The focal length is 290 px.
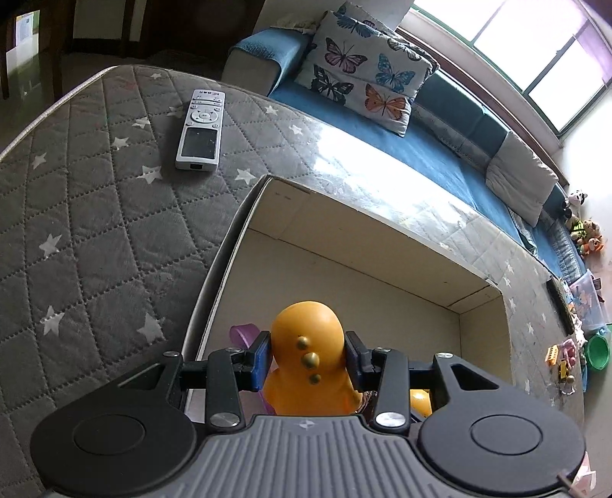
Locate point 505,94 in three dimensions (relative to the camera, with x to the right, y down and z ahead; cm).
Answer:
(166.2, -147.0, 161.1)

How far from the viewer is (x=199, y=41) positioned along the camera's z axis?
135.3 centimetres

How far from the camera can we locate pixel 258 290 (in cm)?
22.1

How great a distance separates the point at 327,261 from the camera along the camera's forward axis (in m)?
0.261

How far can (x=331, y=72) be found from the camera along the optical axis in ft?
3.618

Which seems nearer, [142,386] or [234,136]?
[142,386]

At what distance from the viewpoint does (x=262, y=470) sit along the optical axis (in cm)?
4.6

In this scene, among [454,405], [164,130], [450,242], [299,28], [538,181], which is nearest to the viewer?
[454,405]

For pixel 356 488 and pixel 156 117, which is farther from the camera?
pixel 156 117

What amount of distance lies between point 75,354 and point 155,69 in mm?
431

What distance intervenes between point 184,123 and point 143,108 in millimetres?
82

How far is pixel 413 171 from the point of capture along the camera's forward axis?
1.430 ft

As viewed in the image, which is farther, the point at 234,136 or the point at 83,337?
the point at 234,136

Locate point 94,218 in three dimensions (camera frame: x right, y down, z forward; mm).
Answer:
(-186, -45, 195)

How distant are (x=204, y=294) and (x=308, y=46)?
1.437 metres

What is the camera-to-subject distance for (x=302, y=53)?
1064 mm

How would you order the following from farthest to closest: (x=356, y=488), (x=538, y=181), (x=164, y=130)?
1. (x=538, y=181)
2. (x=164, y=130)
3. (x=356, y=488)

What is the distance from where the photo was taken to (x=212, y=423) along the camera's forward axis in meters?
0.061

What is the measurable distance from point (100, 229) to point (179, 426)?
0.212 meters

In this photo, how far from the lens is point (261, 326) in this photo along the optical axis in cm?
21.0

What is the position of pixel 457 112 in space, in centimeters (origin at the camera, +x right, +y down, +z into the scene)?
(90.9, -96.0, 136.3)

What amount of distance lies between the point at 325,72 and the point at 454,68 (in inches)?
42.37

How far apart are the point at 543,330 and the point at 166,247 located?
628 millimetres
